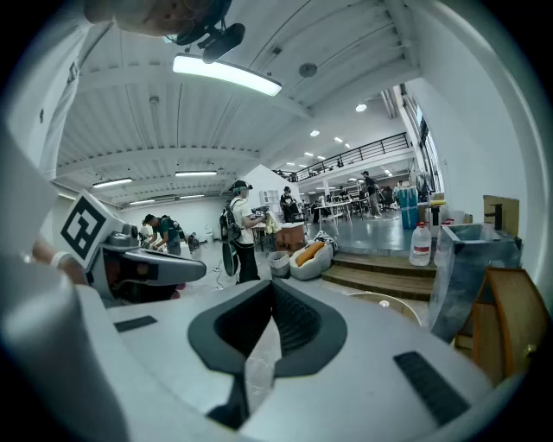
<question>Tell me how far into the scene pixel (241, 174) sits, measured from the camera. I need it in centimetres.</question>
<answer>461.6 cm</answer>
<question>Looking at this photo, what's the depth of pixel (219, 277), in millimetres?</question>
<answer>2360 mm</answer>
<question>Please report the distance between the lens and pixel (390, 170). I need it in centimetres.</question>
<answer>512.0 cm</answer>
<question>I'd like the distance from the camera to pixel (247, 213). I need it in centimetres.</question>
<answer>156.4 cm</answer>
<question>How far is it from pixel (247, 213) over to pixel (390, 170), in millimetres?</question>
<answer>7528 mm</answer>
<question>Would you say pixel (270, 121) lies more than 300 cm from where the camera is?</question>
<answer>No</answer>
